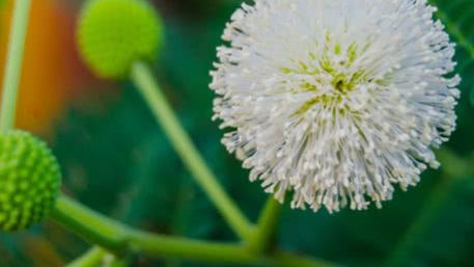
**Question:** How long is the green stem at pixel (189, 151), as best you can tell? In mm, please.
**Answer:** 20 millimeters

**Question:** If you measured straight from the round green bud at pixel (117, 32) to the green stem at pixel (189, 151) with a ruler, what would you get? In mm, please.
**Answer:** 16 millimeters

**Question:** How far away does the green stem at pixel (189, 151) sit from the point where this was shot? In mm, please.
**Answer:** 136 millimeters

**Question:** What's the range from the camera to the round green bud at pixel (117, 32)? In mm, please.
**Answer:** 144 millimeters

